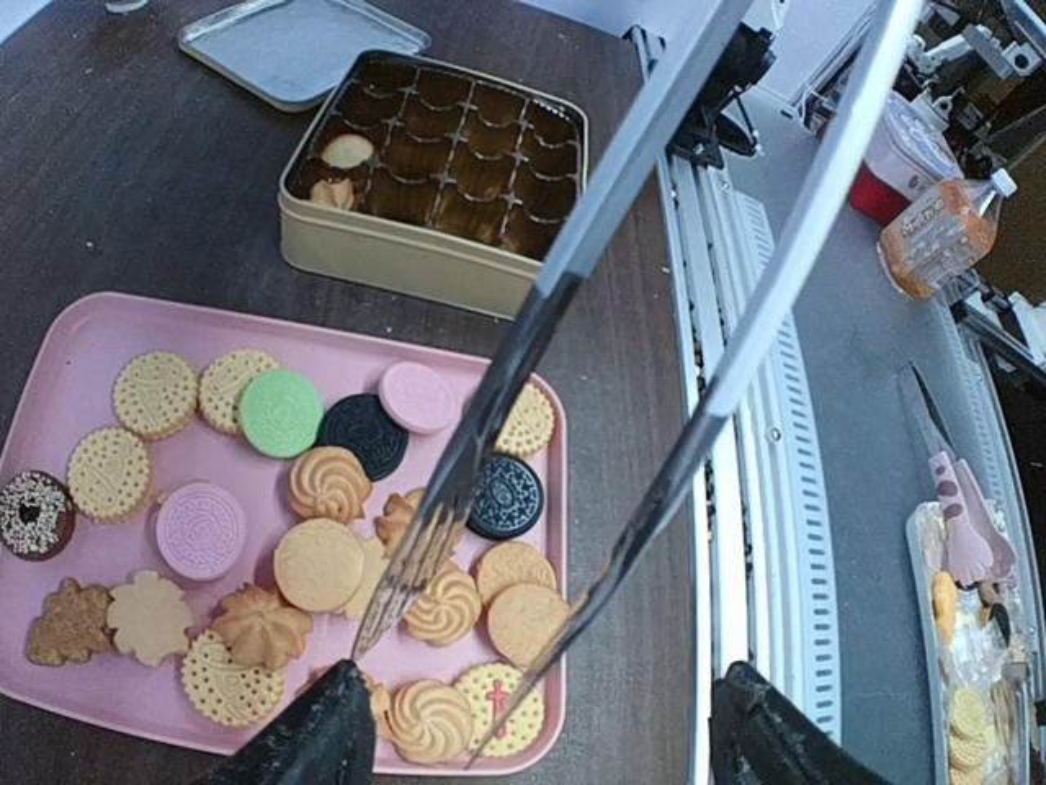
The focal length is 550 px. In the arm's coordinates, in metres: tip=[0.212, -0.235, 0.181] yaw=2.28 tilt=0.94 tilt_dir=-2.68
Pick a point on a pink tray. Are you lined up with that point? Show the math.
Pink tray: at (103, 331)
Spot straight below the gripper: (430, 676)
Error right in the image ≈ -0.208 m
Error up in the image ≈ 0.154 m
Image right, in the arm's axes = (cos(yaw), sin(yaw)) = (cos(2.28), sin(2.28)) = (-0.651, 0.759)
Image up, in the arm's axes = (-sin(yaw), cos(yaw)) = (-0.759, -0.651)
Move = error right · image right + error up · image up = -0.208 · (-0.651, 0.759) + 0.154 · (-0.759, -0.651) = (0.019, -0.258) m
New position = tip + move = (0.212, -0.235) + (0.019, -0.258) = (0.231, -0.493) m
Length of the move = √(0.019² + (-0.258)²) = 0.259 m
Lined up (within 0.02 m)? 0.259 ≥ 0.02, so no
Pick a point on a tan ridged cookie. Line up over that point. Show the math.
Tan ridged cookie: at (154, 391)
Spot straight below the gripper: (430, 676)
Error right in the image ≈ -0.159 m
Error up in the image ≈ 0.119 m
Image right, in the arm's axes = (cos(yaw), sin(yaw)) = (cos(2.28), sin(2.28)) = (-0.651, 0.759)
Image up, in the arm's axes = (-sin(yaw), cos(yaw)) = (-0.759, -0.651)
Move = error right · image right + error up · image up = -0.159 · (-0.651, 0.759) + 0.119 · (-0.759, -0.651) = (0.013, -0.198) m
New position = tip + move = (0.212, -0.235) + (0.013, -0.198) = (0.225, -0.433) m
Length of the move = √(0.013² + (-0.198)²) = 0.198 m
Lined up before the move (within 0.02 m)? 0.198 ≥ 0.02, so no
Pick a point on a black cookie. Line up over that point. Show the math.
Black cookie: at (357, 426)
Spot straight below the gripper: (430, 676)
Error right in the image ≈ -0.047 m
Error up in the image ≈ 0.119 m
Image right, in the arm's axes = (cos(yaw), sin(yaw)) = (cos(2.28), sin(2.28)) = (-0.651, 0.759)
Image up, in the arm's axes = (-sin(yaw), cos(yaw)) = (-0.759, -0.651)
Move = error right · image right + error up · image up = -0.047 · (-0.651, 0.759) + 0.119 · (-0.759, -0.651) = (-0.060, -0.113) m
New position = tip + move = (0.212, -0.235) + (-0.060, -0.113) = (0.152, -0.348) m
Length of the move = √((-0.060)² + (-0.113)²) = 0.128 m
Lined up before the move (within 0.02 m)? 0.128 ≥ 0.02, so no
